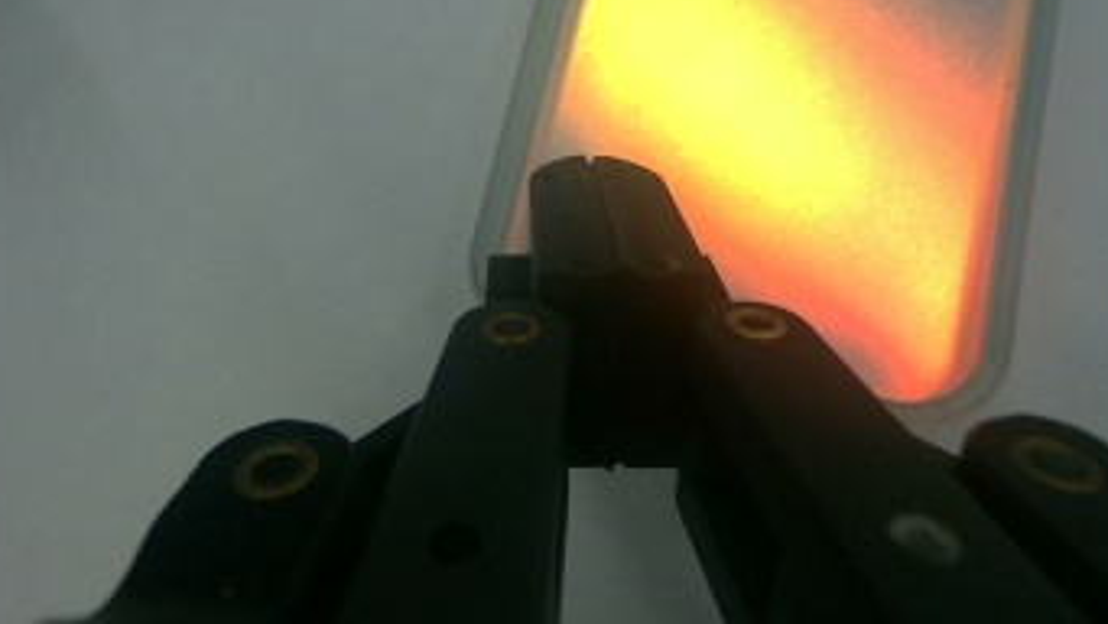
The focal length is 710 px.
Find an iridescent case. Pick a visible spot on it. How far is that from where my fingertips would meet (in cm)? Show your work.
Where the fingertips would meet: at (594, 274), depth ≈ 11.2 cm
Iridescent case: at (784, 47), depth ≈ 11.2 cm
Forward = object depth - fingertip depth = 11.2 - 11.2 = 0.0 cm
Right of the fingertips ≈ 3.0 cm
Down from the fingertips ≈ -3.6 cm
Straight-line distance = √(forward² + right² + down²) = √(0.0² + 3.0² + (-3.6)²) = 4.7 cm
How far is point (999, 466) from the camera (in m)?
0.058
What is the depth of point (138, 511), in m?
0.128
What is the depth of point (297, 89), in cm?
13.9
